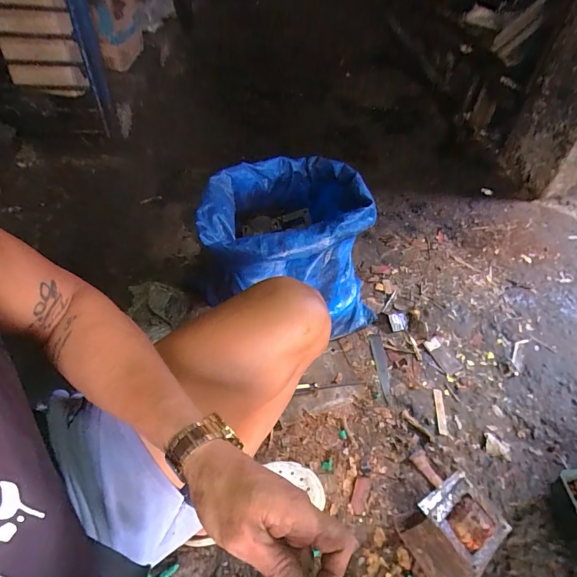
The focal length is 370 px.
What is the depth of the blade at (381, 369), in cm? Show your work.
Edge pixels: (373, 334), (391, 403)
Physical span ~ 17.6 cm
Span in the image = sqrt((391 - 373)**2 + (403 - 334)**2) = 71 px
Depth = focal length * physical span / span in the image = 370 * 17.6 / 71 = 91.7 cm
